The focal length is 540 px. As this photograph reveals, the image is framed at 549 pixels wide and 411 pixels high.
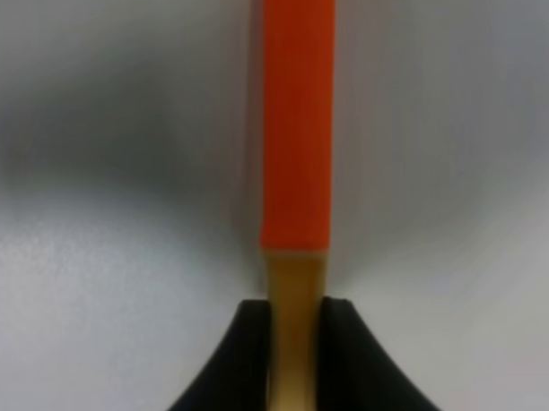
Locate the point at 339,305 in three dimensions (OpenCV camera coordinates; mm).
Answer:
(14, 21, 114)

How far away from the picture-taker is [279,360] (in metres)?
0.110

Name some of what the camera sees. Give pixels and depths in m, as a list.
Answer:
- spatula (298, 125): 0.108 m

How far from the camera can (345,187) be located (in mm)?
133

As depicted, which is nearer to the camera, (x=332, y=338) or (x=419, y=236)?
(x=332, y=338)

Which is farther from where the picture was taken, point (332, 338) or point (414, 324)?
point (414, 324)

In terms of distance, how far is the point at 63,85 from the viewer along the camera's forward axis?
115mm

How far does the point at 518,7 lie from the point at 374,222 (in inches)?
2.37

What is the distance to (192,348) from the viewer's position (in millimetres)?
142

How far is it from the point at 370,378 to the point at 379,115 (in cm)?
6.7

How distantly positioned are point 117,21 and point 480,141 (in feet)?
0.290

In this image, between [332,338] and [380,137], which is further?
[380,137]

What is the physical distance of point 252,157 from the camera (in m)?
0.128

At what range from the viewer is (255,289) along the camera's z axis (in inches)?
5.47

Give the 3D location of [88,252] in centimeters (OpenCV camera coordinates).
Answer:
(-4.3, 1.1, 12.8)

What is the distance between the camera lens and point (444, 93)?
0.132 meters

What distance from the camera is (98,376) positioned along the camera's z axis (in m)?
0.139

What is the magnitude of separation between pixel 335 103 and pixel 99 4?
0.054 metres
